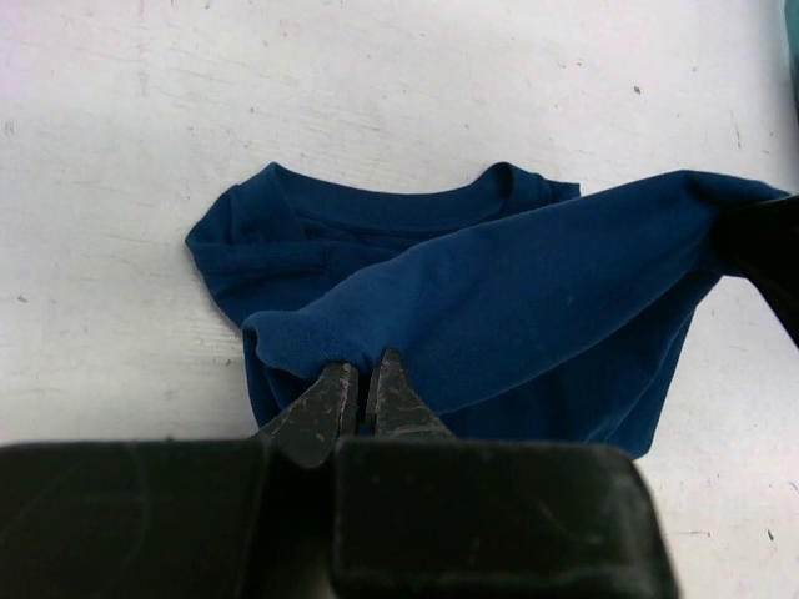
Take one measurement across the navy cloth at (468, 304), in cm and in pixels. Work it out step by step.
True size ≈ 22.0 cm
Edges: (211, 293), (691, 315)
Apparent size = √((691 − 211)² + (315 − 293)²) = 481 px
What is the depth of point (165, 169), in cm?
24.8
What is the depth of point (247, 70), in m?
0.271
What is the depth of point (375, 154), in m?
0.290
